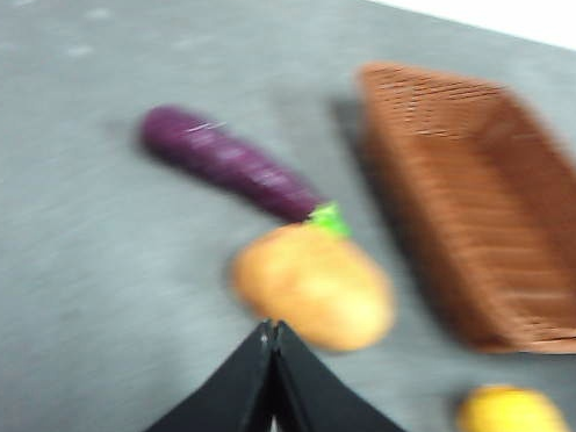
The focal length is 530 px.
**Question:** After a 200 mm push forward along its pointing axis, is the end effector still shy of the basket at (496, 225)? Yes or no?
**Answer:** yes

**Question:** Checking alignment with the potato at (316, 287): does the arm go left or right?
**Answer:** right

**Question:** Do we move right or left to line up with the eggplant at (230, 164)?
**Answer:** left

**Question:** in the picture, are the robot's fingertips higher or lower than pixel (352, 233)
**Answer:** lower

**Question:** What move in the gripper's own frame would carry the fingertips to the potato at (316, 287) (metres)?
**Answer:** right by 0.024 m / down by 0.055 m / forward by 0.139 m

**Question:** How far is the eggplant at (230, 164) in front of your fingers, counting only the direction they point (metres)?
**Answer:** roughly 0.248 m

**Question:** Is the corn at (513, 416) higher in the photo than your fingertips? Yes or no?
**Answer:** no

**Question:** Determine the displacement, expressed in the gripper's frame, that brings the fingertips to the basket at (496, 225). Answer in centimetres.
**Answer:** right by 20.0 cm / down by 8.9 cm / forward by 33.0 cm

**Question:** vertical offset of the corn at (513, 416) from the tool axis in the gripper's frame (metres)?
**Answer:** down by 0.124 m

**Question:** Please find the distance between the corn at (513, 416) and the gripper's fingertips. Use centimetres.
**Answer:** roughly 21.8 cm

